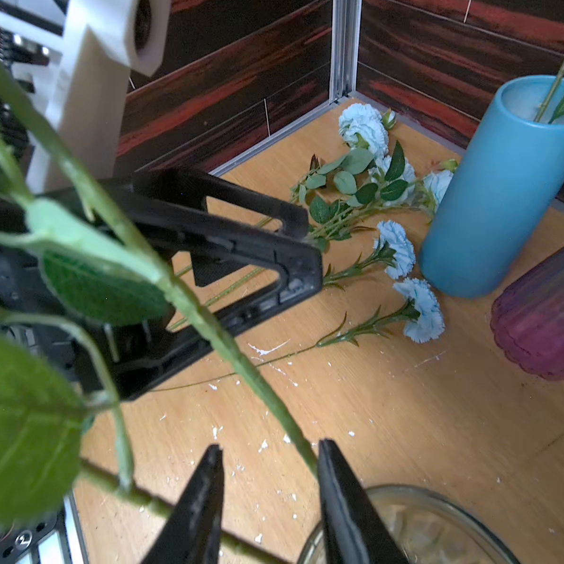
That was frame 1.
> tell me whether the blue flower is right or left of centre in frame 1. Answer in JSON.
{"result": "right"}
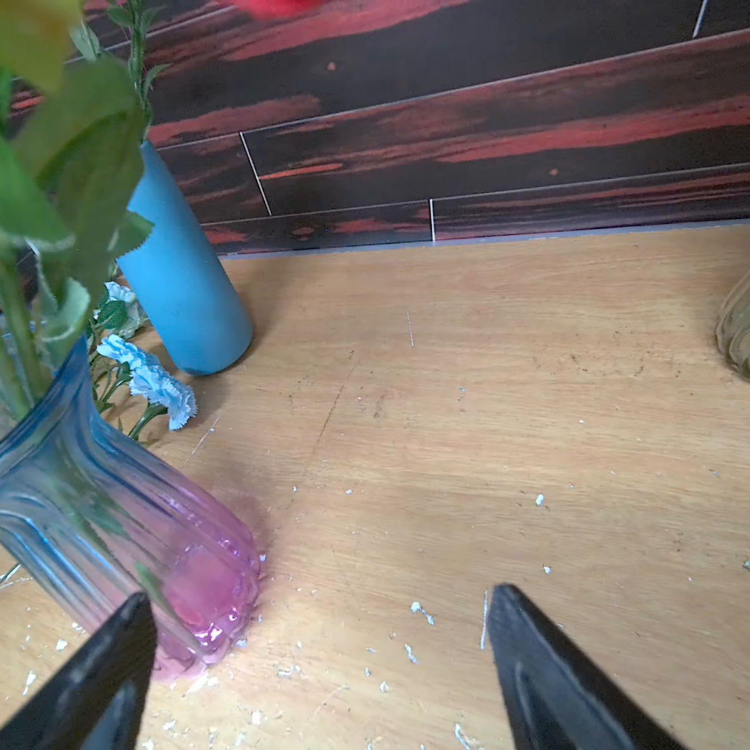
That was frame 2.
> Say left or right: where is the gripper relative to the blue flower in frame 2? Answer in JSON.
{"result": "right"}
